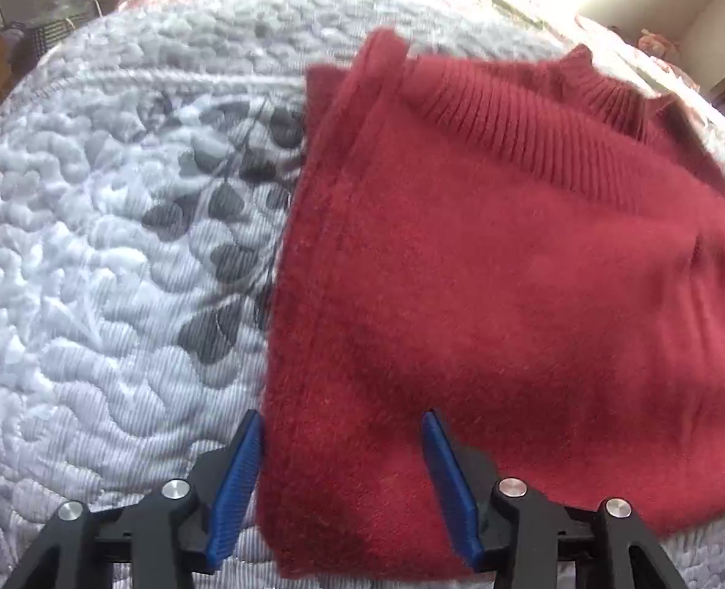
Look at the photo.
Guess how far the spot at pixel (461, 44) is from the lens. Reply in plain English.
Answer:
The camera is separated from the spot at pixel (461, 44) by 8.8 in.
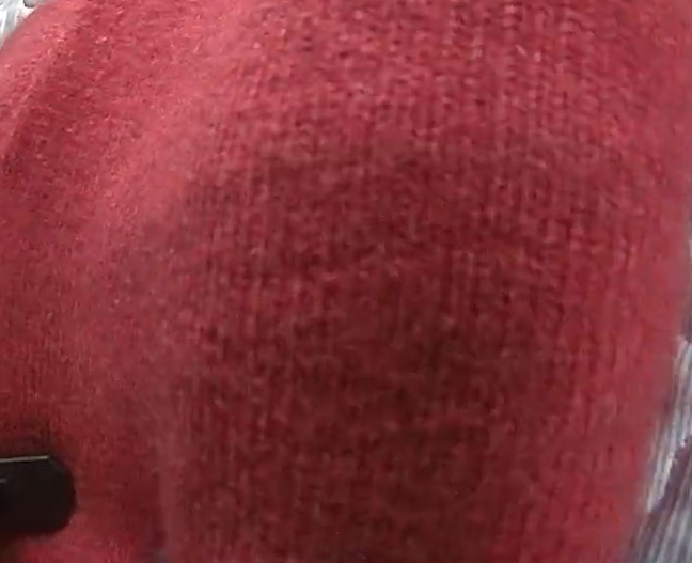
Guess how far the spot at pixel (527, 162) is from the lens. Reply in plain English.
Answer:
The camera is separated from the spot at pixel (527, 162) by 2.4 in.
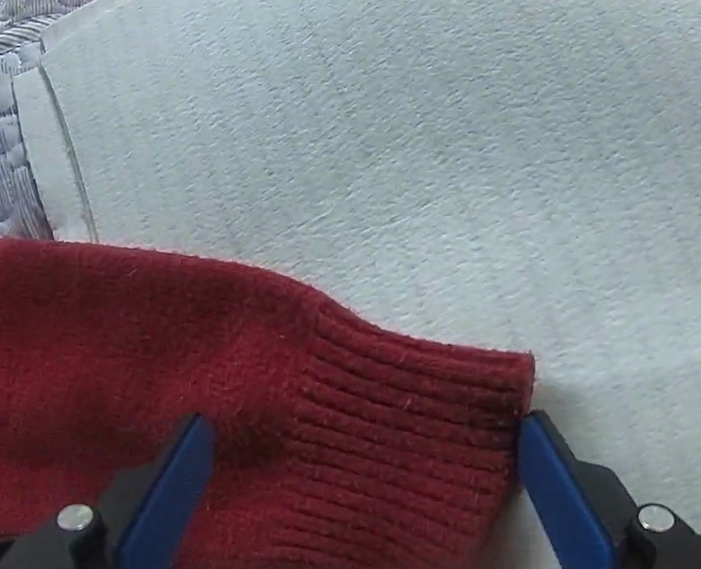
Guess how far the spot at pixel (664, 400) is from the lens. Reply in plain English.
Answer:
The camera is separated from the spot at pixel (664, 400) by 4.3 in.
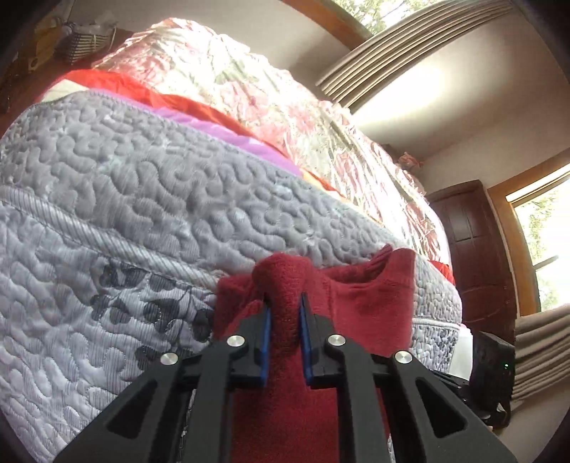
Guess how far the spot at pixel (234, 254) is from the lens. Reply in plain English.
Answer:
The camera is separated from the spot at pixel (234, 254) by 7.4 in.
